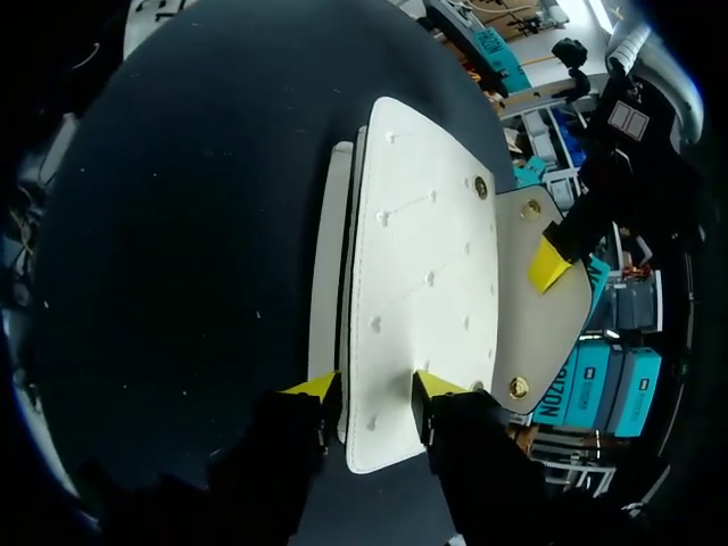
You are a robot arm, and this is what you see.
line length the bag at x=422, y=261 to the spot at x=240, y=96 = 16cm
the bag at x=422, y=261 z distance from camera = 12cm
the spot at x=539, y=381 z distance from camera = 14cm
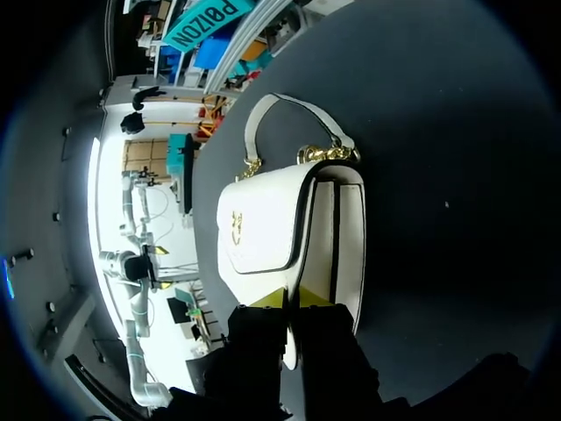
line length the bag at x=281, y=228 to the spot at x=194, y=338 = 409cm
the bag at x=281, y=228 z distance from camera = 11cm
the spot at x=166, y=129 z distance from camera = 248cm
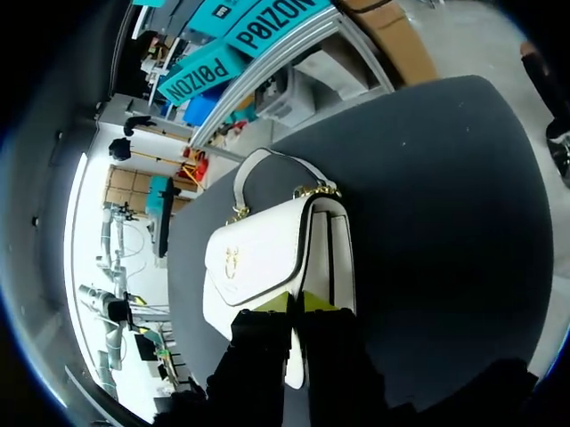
line length the spot at x=259, y=197 to the spot at x=188, y=303 = 46cm
the spot at x=188, y=303 z distance from camera = 48cm
the spot at x=143, y=273 z distance from camera = 221cm
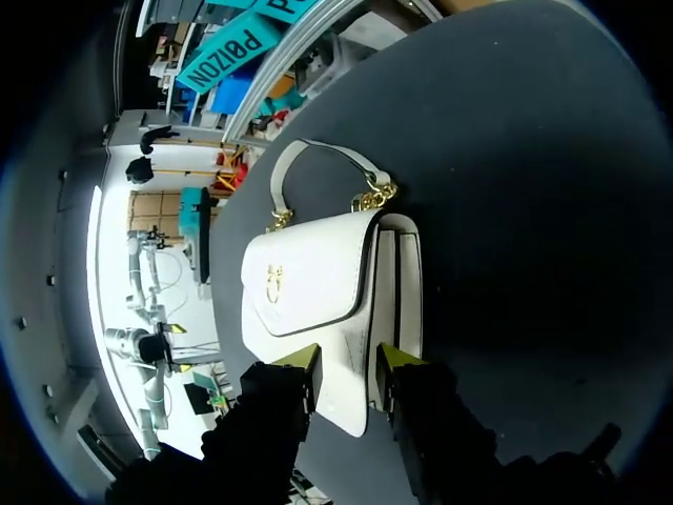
line length the spot at x=372, y=269 to the spot at x=412, y=99 = 14cm
the spot at x=372, y=269 z distance from camera = 11cm
the spot at x=431, y=265 z distance from camera = 13cm
